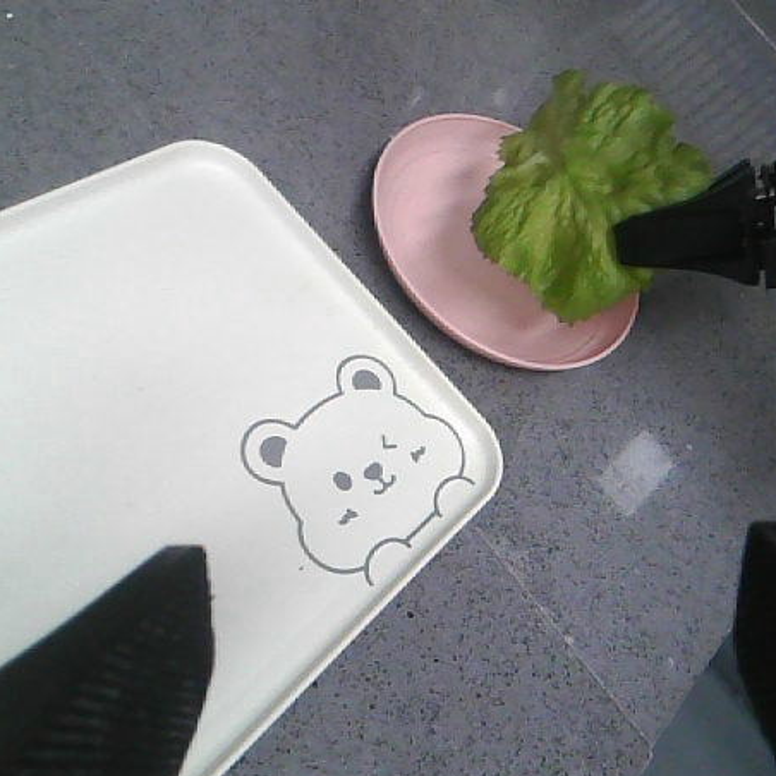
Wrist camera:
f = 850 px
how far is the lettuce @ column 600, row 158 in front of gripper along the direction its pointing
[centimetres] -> 38.1 cm
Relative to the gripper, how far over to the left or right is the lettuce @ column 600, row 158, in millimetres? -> right by 78 mm
